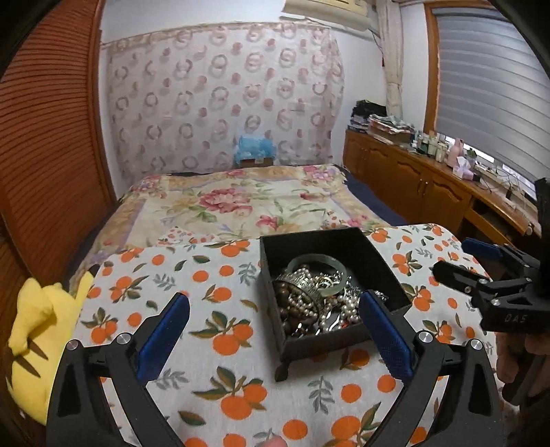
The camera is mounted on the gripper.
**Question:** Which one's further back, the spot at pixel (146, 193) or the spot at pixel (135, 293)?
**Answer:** the spot at pixel (146, 193)

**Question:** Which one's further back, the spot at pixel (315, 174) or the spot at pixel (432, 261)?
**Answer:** the spot at pixel (315, 174)

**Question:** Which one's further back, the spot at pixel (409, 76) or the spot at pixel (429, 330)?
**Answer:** the spot at pixel (409, 76)

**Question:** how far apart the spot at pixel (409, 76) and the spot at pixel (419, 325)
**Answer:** 89.8 inches

